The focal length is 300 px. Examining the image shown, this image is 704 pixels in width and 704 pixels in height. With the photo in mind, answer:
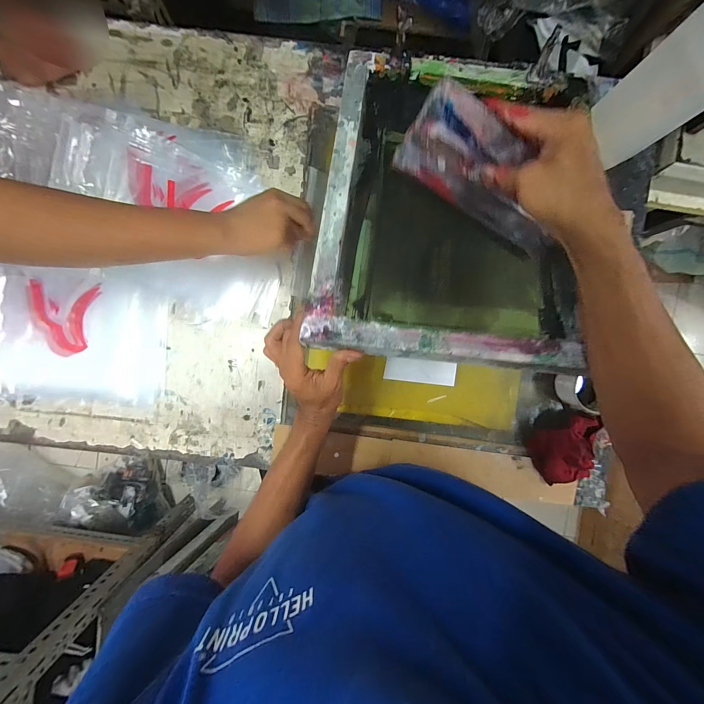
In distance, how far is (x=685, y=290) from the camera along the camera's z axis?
1233mm

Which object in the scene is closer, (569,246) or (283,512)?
(569,246)

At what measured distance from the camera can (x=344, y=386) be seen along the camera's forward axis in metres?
0.563

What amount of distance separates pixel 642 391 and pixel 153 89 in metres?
0.767

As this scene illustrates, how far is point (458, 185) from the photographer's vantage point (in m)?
0.323

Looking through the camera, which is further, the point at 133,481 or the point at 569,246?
the point at 133,481

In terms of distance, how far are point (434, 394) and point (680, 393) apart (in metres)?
0.350

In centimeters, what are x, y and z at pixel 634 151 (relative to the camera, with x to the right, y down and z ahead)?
(41.6, -29.5, 44.1)

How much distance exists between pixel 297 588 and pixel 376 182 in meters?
0.464

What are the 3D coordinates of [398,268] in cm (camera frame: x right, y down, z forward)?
(6.1, -11.0, 39.6)

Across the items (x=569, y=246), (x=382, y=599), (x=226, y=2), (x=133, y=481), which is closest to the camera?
(x=382, y=599)

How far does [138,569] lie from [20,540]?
0.342 m

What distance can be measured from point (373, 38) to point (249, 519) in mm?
943

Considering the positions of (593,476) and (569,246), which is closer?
(569,246)

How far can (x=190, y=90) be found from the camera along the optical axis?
485 millimetres

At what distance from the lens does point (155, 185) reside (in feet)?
1.605

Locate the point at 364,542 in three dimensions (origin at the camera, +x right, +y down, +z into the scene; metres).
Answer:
(0.010, 0.149, 0.234)

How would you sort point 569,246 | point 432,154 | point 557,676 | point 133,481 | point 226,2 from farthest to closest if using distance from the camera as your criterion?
point 133,481
point 226,2
point 432,154
point 569,246
point 557,676

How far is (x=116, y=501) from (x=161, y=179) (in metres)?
1.199

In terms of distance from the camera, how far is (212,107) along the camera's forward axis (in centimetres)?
48.9

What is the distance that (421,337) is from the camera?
0.327 m

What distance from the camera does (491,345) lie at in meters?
0.326

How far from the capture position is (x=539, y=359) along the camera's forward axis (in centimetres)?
32.4
